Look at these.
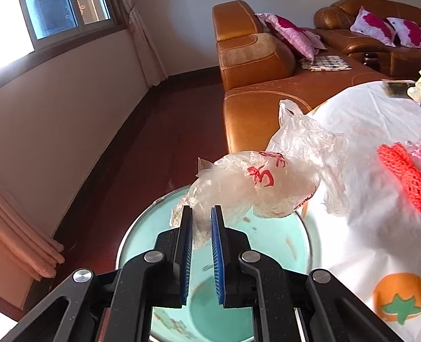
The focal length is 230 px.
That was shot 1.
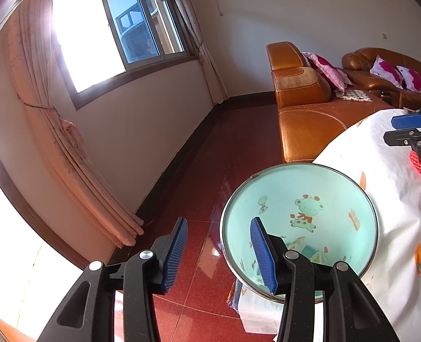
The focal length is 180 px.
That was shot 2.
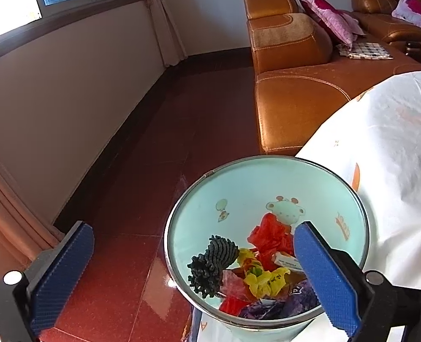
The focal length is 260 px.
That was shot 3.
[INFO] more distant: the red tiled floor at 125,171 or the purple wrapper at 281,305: The red tiled floor
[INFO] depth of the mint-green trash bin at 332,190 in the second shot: 24.7 centimeters
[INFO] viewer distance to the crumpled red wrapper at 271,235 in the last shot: 38.3 centimeters
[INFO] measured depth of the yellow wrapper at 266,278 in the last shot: 29.6 centimeters
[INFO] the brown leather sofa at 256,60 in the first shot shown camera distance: 108.9 centimeters
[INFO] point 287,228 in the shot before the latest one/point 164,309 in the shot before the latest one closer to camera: Point 287,228 in the shot before the latest one
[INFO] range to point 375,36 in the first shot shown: 146.1 centimeters
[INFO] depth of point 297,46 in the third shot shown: 109.4 centimeters
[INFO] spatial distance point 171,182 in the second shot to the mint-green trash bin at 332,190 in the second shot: 131.6 centimeters
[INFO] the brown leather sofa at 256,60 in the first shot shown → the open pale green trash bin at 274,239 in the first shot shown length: 103.9 centimeters
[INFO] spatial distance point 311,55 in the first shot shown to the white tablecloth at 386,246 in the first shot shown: 146.5 centimeters
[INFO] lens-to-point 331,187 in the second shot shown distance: 25.0 centimeters
